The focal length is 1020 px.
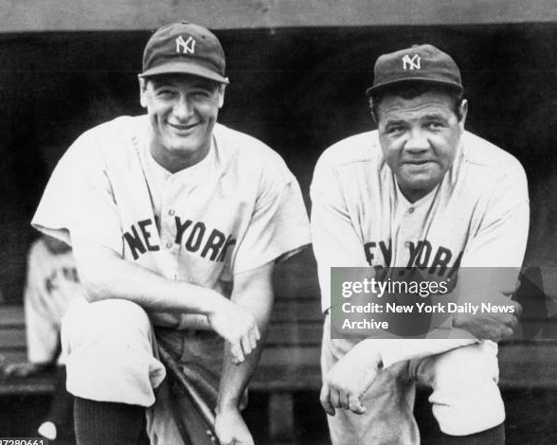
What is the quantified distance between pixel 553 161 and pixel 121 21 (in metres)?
2.02

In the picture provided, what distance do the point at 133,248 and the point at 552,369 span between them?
1.93 m

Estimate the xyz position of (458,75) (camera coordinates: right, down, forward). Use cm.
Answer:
(77, -63, 434)

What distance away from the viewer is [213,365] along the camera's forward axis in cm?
438

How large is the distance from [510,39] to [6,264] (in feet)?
8.14

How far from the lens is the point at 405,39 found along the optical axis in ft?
14.8

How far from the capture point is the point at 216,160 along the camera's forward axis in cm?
443

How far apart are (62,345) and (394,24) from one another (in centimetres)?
203

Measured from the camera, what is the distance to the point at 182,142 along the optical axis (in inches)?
171

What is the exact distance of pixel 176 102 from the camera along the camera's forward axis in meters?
4.28

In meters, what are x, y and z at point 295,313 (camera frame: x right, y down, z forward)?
(0.07, 0.41, 4.53)

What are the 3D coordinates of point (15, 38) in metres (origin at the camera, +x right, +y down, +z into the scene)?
(-1.19, -0.83, 4.62)

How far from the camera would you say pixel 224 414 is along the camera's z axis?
4310mm

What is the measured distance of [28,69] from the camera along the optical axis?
15.2ft

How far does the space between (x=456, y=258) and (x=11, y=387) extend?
2.05 metres

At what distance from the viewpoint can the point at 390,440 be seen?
4326 millimetres

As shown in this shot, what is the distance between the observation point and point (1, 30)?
182 inches

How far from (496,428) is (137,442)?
1474 millimetres
